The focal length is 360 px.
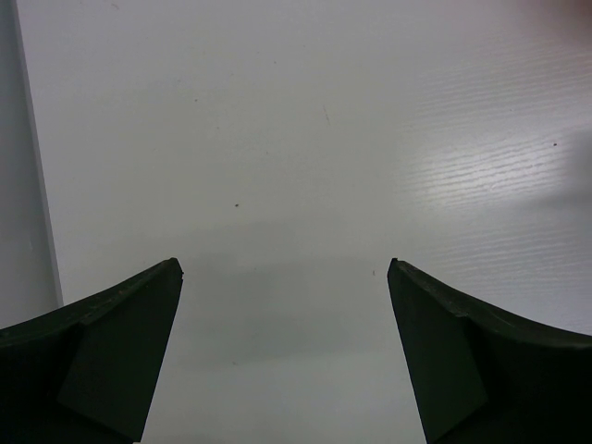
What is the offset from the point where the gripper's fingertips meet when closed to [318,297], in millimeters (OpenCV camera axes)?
(23, 44, 153)

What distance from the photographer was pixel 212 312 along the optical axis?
0.323 metres

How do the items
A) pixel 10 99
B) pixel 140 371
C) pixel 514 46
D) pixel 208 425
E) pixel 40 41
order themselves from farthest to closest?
pixel 10 99, pixel 40 41, pixel 208 425, pixel 514 46, pixel 140 371

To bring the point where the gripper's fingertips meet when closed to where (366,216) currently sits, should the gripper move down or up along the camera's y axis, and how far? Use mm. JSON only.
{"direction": "up", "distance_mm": 23}

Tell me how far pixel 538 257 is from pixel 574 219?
0.037 metres

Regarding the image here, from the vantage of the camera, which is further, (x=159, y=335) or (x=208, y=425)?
(x=208, y=425)

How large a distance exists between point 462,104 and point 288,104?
137mm

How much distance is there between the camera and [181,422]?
0.332 metres

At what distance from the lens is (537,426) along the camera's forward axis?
61mm

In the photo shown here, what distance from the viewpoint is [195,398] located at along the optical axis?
0.328 metres

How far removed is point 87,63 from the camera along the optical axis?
1.126ft

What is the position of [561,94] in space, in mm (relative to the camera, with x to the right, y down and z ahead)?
(191, -93, 262)

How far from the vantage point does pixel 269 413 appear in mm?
314

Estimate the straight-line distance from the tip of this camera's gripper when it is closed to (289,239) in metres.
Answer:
0.157

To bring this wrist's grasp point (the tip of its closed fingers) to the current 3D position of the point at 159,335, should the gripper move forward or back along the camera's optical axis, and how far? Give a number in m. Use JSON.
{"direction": "back", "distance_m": 0.023}

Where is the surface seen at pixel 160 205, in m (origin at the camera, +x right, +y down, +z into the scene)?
(-0.127, -0.015, 0.331)

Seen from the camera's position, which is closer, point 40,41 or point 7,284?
point 40,41

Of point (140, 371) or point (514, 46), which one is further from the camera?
point (514, 46)

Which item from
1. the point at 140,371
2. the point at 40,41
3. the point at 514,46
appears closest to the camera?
the point at 140,371

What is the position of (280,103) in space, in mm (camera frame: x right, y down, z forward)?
(-16, -101, 305)

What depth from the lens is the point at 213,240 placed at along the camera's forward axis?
0.321 m

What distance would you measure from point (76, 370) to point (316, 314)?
236mm

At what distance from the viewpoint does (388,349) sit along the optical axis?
0.958 feet

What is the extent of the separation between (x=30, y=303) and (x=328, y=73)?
0.401m

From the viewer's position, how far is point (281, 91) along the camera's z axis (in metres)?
0.304

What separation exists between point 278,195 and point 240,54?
4.99 inches

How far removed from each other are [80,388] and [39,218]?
411 mm
